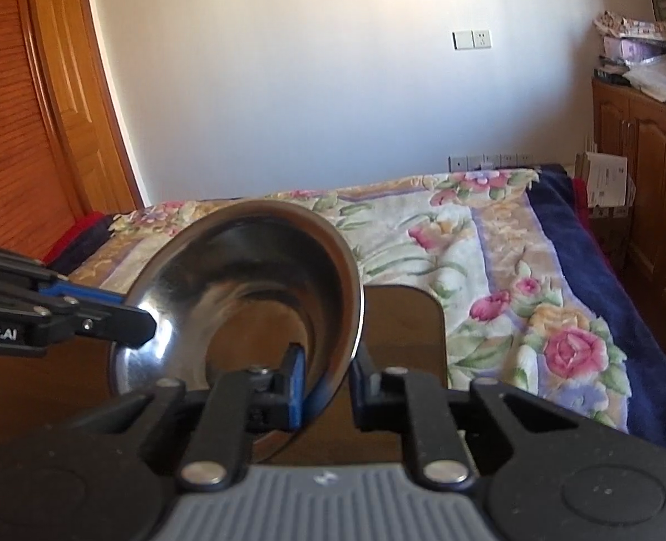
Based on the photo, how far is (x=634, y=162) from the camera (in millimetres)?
1236

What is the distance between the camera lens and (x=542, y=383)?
512mm

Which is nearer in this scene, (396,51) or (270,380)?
(270,380)

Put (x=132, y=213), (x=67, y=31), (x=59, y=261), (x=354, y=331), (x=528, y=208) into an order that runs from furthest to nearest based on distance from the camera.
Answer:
(x=67, y=31)
(x=132, y=213)
(x=59, y=261)
(x=528, y=208)
(x=354, y=331)

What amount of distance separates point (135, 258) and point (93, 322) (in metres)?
1.03

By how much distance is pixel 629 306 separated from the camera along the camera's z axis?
24.54 inches

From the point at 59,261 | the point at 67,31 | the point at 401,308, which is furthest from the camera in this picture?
the point at 67,31

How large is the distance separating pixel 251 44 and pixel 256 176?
0.69 meters

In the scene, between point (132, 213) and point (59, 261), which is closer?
point (59, 261)

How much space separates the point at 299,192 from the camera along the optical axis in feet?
4.33

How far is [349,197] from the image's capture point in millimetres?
1211

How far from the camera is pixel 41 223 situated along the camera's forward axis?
3.438 ft

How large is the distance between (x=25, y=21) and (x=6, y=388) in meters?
1.26

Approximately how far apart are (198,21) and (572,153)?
1947mm

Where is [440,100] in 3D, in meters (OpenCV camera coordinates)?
(0.491, -0.766, 1.711)

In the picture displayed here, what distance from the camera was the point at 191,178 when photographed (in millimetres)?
2156

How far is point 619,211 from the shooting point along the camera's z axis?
1351 millimetres

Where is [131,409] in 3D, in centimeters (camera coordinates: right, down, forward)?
(-4.1, 2.9, 7.4)

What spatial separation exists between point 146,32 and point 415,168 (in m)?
1.59

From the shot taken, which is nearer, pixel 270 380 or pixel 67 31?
pixel 270 380

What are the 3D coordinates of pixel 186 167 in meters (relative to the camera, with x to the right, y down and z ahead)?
(-0.813, -0.566, 2.127)

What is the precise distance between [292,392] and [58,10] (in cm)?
237.8

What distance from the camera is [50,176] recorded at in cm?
107.7
